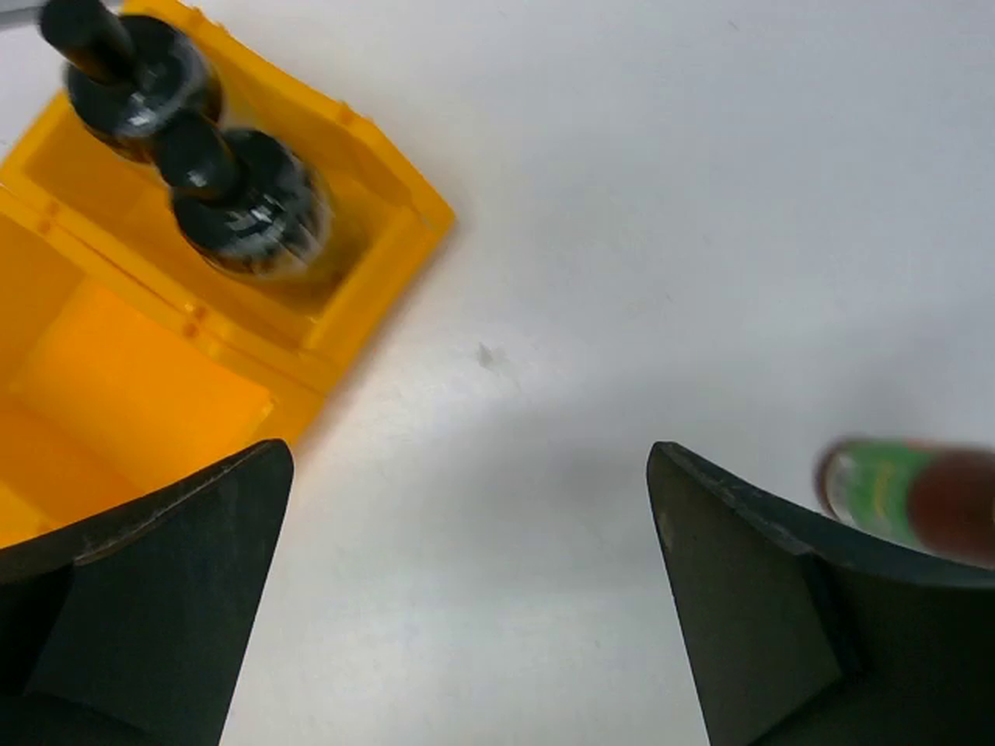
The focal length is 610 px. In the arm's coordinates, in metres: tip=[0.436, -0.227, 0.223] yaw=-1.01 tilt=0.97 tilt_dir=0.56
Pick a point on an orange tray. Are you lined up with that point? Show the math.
Orange tray: at (94, 390)
Where the gripper would land, going straight down: (481, 443)
Error right in the image: about -0.229 m
Error up in the image: about 0.029 m
Image right, in the arm's axes = (cos(yaw), sin(yaw)) = (cos(-1.01), sin(-1.01)) = (0.532, -0.847)
Image up, in the arm's axes = (-sin(yaw), cos(yaw)) = (0.847, 0.532)
Move = error right * image right + error up * image up = -0.229 * (0.532, -0.847) + 0.029 * (0.847, 0.532) = (-0.097, 0.209) m
New position = tip + move = (0.436, -0.227) + (-0.097, 0.209) = (0.339, -0.018) m
Length of the move = sqrt((-0.097)^2 + 0.209^2) = 0.230 m
Lined up (within 0.02 m)? 0.230 >= 0.02, so no
